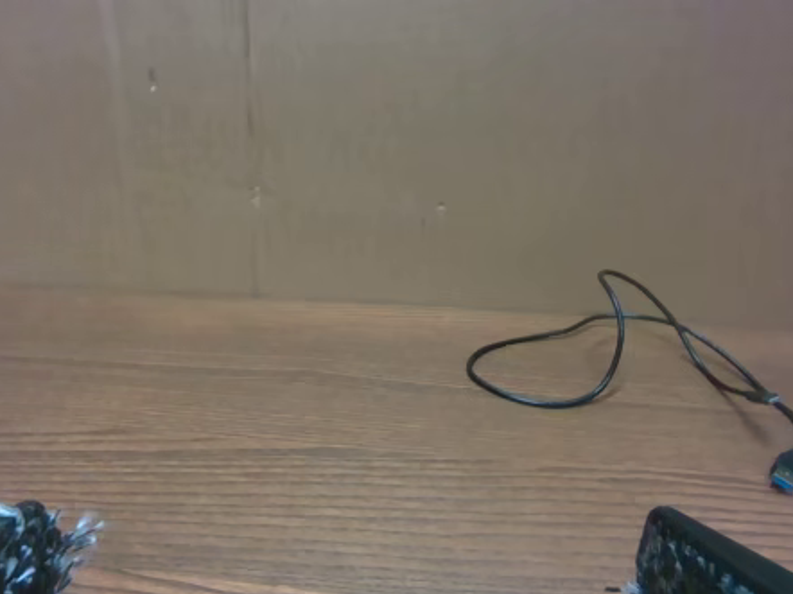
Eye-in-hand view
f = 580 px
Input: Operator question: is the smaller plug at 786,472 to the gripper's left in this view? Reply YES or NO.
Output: NO
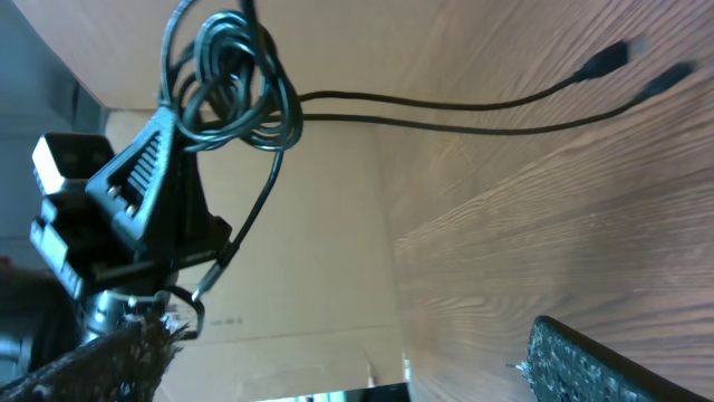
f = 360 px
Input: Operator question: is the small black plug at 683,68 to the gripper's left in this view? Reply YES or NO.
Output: NO
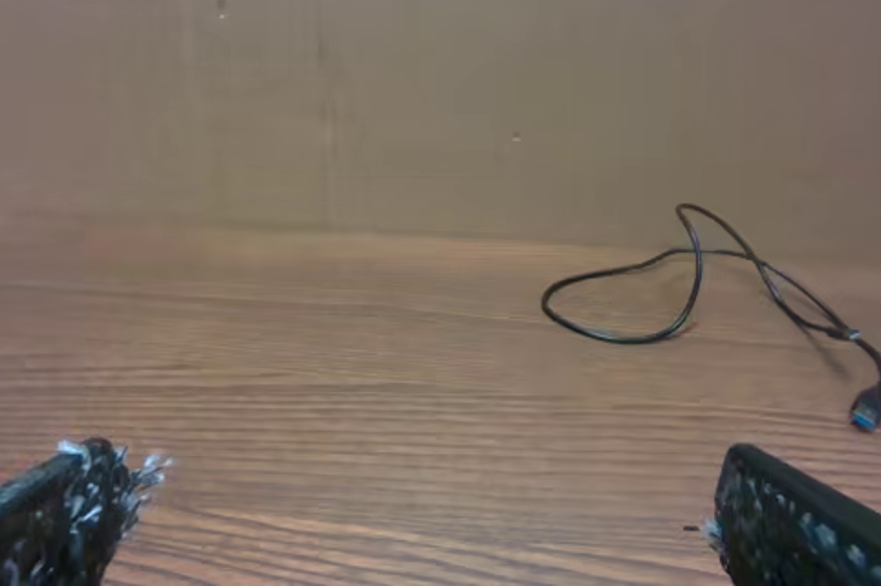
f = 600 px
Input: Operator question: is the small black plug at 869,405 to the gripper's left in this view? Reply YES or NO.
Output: NO
